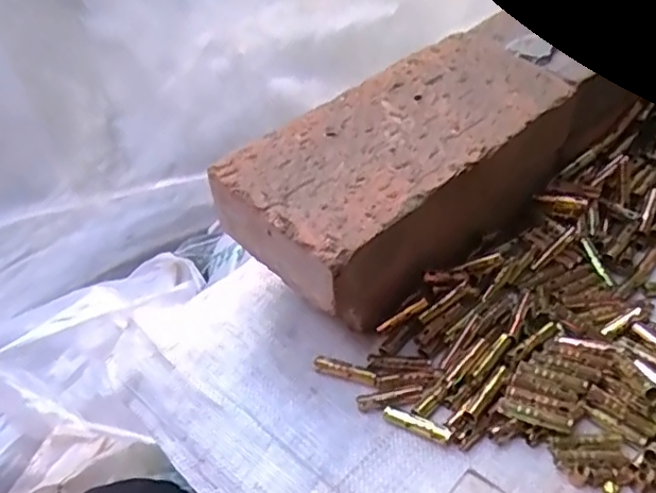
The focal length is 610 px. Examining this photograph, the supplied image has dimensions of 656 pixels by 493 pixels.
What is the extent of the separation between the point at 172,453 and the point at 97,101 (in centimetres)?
24.8

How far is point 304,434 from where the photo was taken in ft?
1.16

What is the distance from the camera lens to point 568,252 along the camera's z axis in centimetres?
43.9

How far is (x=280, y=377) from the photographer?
0.38 meters

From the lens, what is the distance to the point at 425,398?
0.36 m

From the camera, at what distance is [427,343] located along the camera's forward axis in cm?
38.8

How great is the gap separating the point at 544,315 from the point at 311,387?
15.6 centimetres

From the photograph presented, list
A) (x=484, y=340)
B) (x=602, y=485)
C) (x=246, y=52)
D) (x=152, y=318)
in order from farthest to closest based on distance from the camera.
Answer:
(x=246, y=52)
(x=152, y=318)
(x=484, y=340)
(x=602, y=485)

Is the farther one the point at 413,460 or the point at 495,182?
the point at 495,182

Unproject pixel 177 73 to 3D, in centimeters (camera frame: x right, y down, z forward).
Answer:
(-11.6, -13.4, 47.6)

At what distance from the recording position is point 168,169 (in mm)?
582

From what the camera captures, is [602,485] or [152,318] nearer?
[602,485]

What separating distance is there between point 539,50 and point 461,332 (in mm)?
221

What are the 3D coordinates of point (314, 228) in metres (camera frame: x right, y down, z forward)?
(-0.007, -0.009, 0.329)

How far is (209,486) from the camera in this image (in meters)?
0.35

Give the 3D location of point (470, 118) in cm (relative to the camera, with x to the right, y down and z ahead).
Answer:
(9.2, -8.3, 39.8)

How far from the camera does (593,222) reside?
0.45 metres

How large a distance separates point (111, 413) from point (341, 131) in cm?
32.1

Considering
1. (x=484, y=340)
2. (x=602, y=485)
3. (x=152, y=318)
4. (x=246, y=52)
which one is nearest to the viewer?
(x=602, y=485)

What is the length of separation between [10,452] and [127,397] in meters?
0.21

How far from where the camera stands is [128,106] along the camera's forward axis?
456 millimetres
